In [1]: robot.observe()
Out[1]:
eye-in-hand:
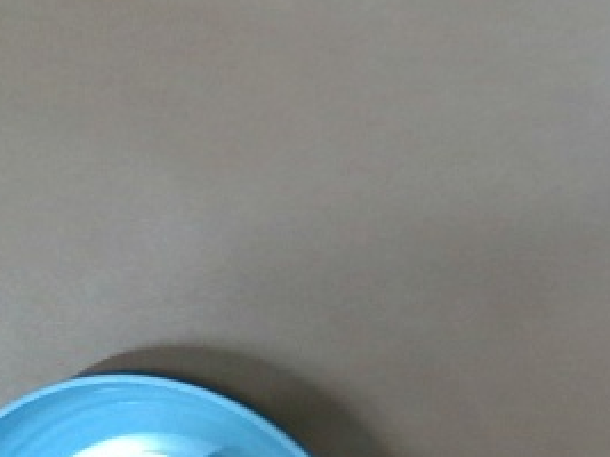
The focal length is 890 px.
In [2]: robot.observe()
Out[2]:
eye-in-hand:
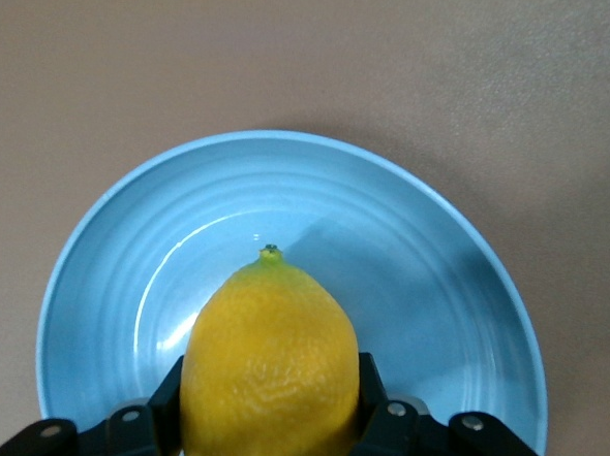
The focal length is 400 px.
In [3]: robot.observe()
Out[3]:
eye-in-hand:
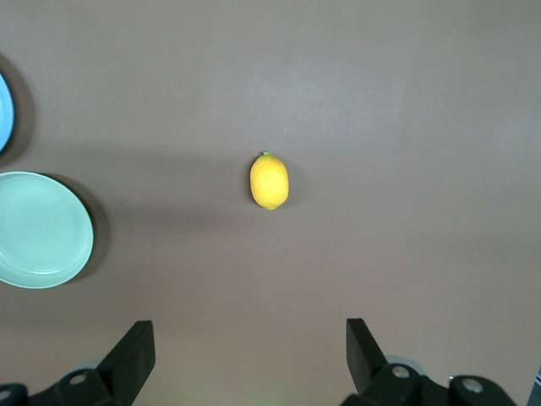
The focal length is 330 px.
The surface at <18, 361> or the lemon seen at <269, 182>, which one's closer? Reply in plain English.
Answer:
Measured from the camera, the closer of the lemon seen at <269, 182> and the surface at <18, 361> is the lemon seen at <269, 182>.
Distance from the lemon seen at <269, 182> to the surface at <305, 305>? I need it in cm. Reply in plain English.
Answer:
The real-world distance between the surface at <305, 305> and the lemon seen at <269, 182> is approximately 26.4 cm.
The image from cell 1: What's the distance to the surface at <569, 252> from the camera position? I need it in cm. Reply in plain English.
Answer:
The picture puts the surface at <569, 252> at a depth of 31.5 cm.
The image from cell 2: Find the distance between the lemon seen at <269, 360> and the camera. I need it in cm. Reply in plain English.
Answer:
Along the camera's viewing axis, the lemon seen at <269, 360> is 10.9 cm out.
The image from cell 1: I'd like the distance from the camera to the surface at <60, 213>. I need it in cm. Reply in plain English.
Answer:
The surface at <60, 213> lies at roughly 36.5 cm from the camera.
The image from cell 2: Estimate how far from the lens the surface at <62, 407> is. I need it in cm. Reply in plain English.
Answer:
As far as I can tell, the surface at <62, 407> is 16.5 cm from the camera.
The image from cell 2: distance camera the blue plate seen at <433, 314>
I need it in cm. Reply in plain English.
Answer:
From where the picture was taken, the blue plate seen at <433, 314> is about 15.0 cm away.
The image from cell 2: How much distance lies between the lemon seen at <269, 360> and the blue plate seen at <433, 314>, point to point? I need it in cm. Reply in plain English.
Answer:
Measured point to point, the lemon seen at <269, 360> and the blue plate seen at <433, 314> are 7.1 cm apart.
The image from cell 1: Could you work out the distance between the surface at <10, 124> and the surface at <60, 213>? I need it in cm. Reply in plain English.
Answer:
A string stretched from the surface at <10, 124> to the surface at <60, 213> would measure 4.0 cm.
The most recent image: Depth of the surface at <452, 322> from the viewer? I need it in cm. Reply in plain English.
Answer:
The distance from the camera to the surface at <452, 322> comes out to 65.2 cm.
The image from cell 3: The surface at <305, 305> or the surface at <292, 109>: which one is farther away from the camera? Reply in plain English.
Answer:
Of the surface at <305, 305> and the surface at <292, 109>, the more remote from the camera is the surface at <305, 305>.
